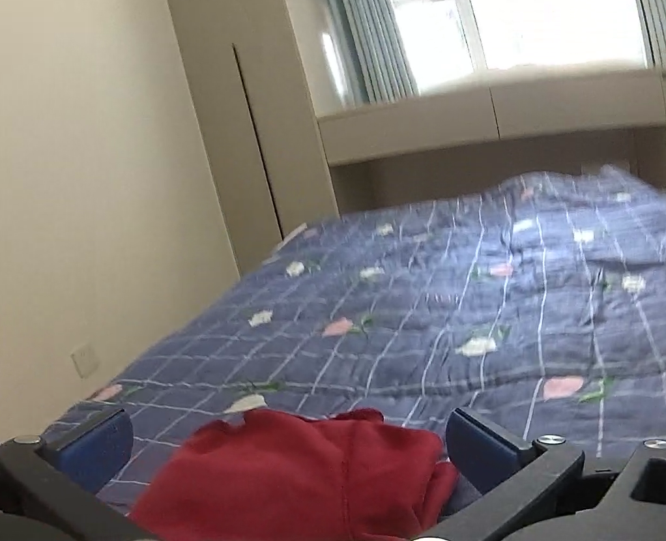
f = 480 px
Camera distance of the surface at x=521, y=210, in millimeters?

1099

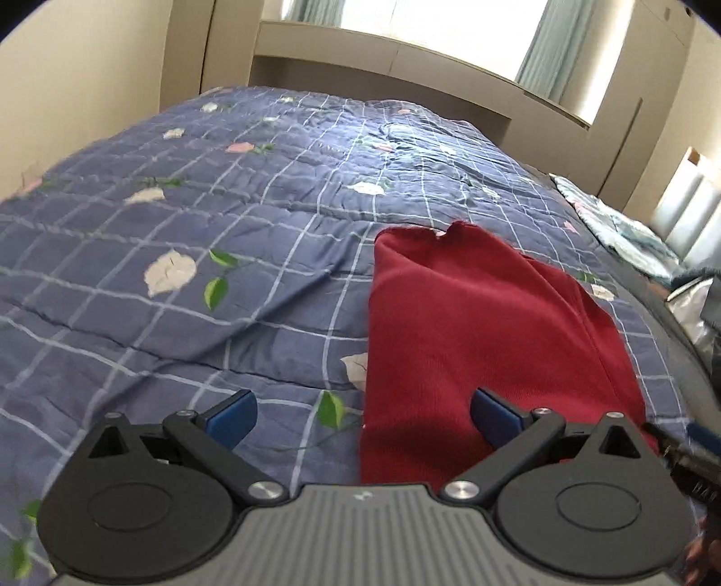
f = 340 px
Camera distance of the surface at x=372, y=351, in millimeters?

175

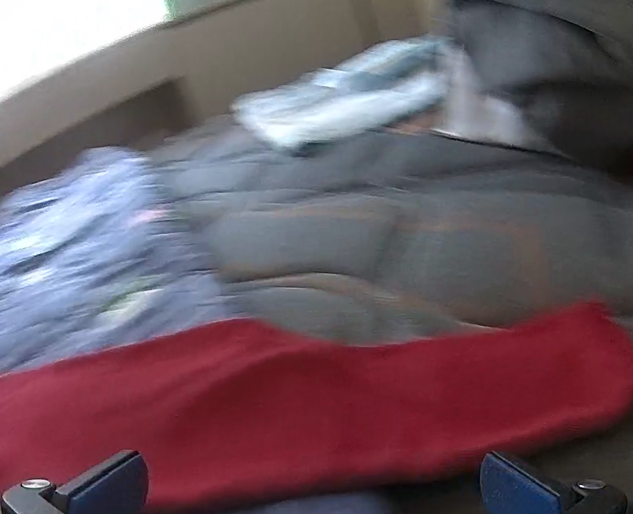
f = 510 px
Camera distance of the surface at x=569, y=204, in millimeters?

387

